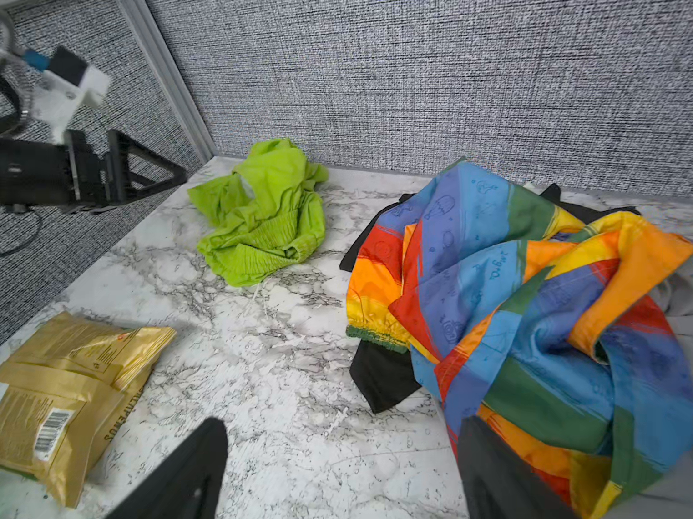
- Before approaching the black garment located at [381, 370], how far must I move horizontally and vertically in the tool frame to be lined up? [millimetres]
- 49 millimetres to the right, 186 millimetres down
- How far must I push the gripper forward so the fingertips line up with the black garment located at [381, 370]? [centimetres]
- around 21 centimetres
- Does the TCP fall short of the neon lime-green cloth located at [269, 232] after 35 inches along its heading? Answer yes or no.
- no
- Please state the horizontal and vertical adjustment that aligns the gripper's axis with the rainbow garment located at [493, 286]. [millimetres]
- 142 millimetres to the right, 59 millimetres down
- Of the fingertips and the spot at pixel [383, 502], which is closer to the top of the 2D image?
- the fingertips
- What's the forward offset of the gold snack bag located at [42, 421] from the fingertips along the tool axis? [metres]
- around 0.17 metres
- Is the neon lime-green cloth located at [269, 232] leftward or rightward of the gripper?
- left
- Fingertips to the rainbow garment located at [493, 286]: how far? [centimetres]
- around 24 centimetres
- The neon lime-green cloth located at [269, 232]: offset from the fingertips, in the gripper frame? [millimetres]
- 114 millimetres to the left, 95 millimetres down, 403 millimetres forward
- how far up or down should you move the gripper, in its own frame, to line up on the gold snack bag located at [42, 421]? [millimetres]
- 207 millimetres down
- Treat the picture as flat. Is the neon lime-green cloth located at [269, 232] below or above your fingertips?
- above
